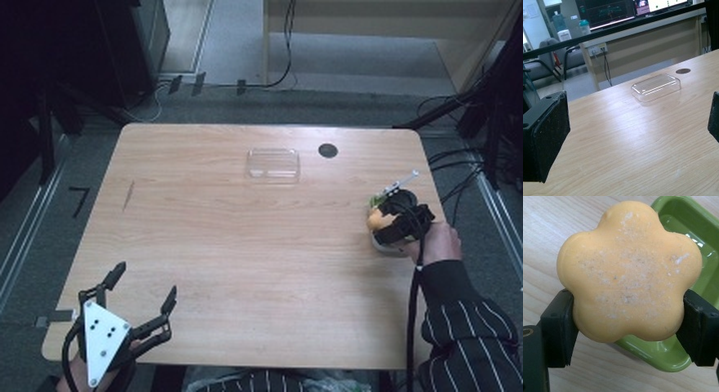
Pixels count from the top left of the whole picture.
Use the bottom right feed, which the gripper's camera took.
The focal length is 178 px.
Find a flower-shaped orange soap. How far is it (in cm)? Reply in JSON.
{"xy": [627, 271], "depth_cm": 7.3}
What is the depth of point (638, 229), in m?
0.073
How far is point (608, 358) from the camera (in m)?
0.161
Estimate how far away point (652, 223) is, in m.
0.074
